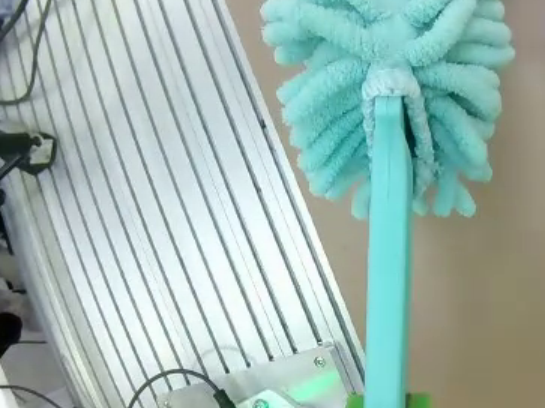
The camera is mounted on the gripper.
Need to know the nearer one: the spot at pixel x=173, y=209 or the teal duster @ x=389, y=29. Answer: The teal duster @ x=389, y=29
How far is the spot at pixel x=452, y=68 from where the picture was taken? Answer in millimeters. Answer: 130 millimeters
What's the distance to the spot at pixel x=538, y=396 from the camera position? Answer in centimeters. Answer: 29 centimeters
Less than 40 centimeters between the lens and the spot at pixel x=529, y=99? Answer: Yep
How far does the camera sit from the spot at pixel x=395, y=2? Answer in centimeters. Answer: 13 centimeters
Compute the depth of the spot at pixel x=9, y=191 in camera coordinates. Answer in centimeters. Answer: 71 centimeters
